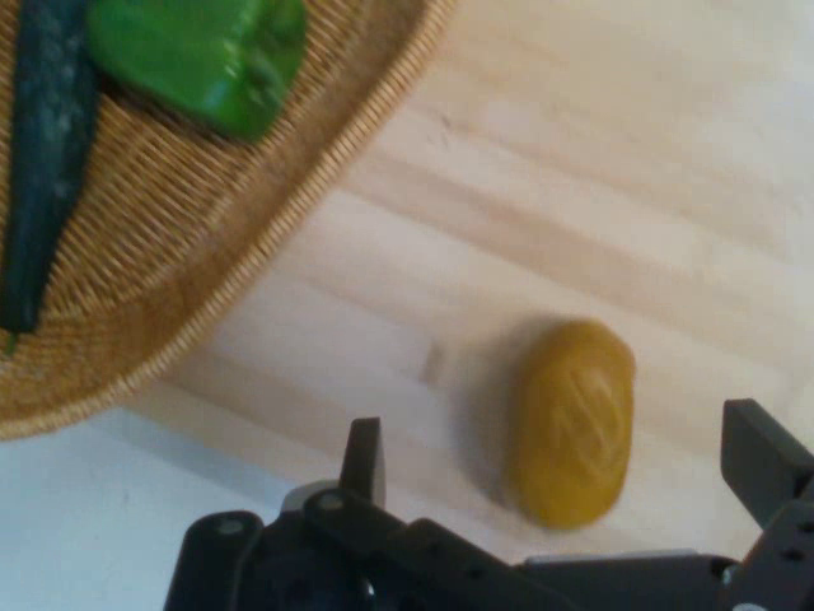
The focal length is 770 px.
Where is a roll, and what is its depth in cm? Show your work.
Position in the image: (575, 424)
Endpoints: (562, 528), (580, 320)
Size in the image = sqrt((580 - 562)^2 + (528 - 320)^2) = 209 px
Real size: about 8.6 cm
Depth = focal length * real size / size in the image = 770 * 8.6 / 209 = 31.7 cm
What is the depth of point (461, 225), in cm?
35.4
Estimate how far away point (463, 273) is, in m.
0.354
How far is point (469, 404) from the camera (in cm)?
35.6
